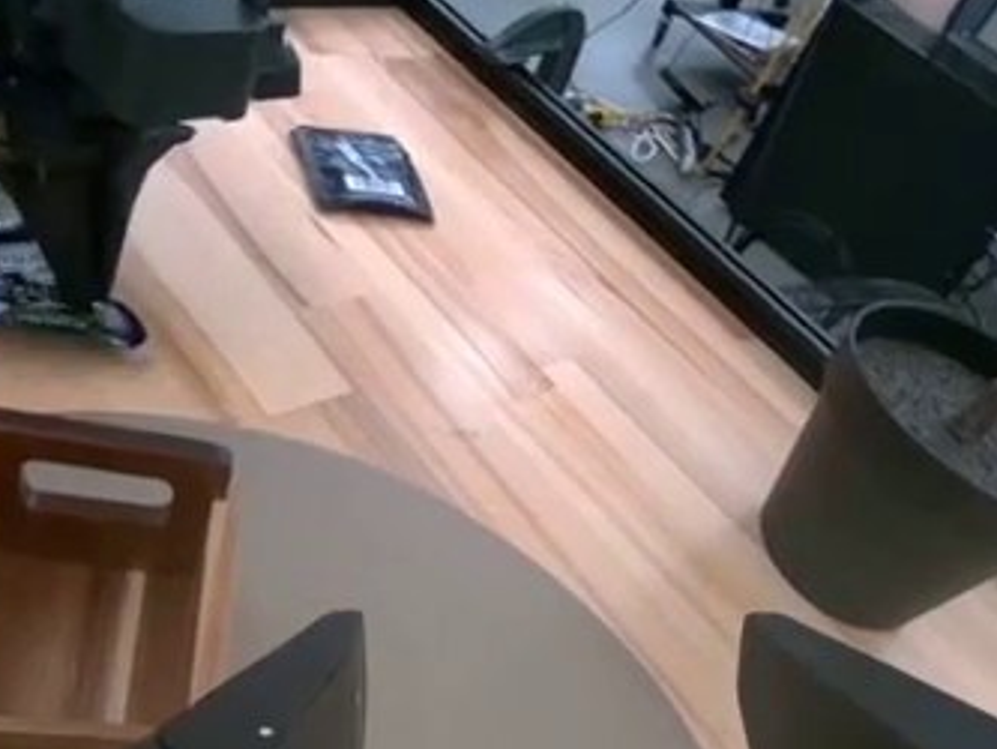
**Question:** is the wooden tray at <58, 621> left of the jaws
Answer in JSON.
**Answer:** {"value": true}

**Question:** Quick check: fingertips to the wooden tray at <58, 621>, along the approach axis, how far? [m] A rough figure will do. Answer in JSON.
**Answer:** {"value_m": 0.16}

